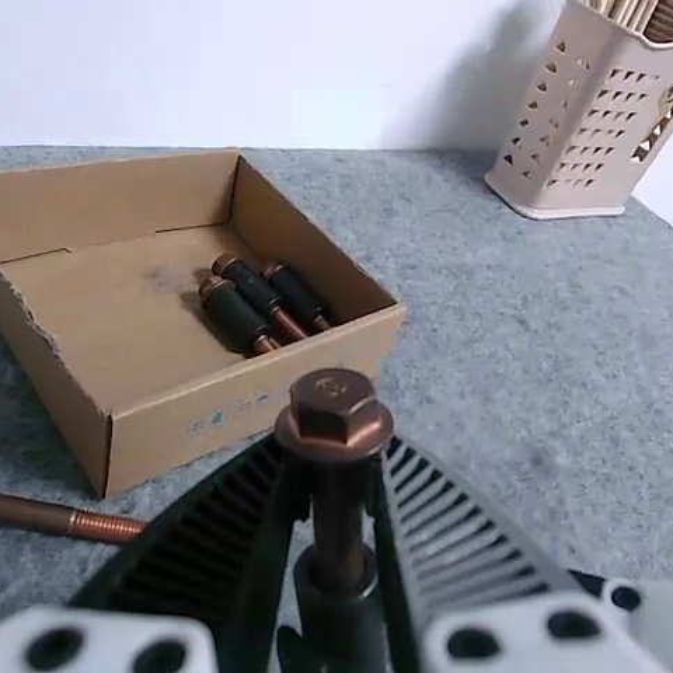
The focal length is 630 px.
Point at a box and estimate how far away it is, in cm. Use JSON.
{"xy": [84, 255], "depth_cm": 33.9}
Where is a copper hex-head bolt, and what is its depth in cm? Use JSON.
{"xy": [334, 424], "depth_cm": 10.5}
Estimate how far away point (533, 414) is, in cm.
35.5
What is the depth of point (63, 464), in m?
0.250
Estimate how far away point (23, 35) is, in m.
0.363
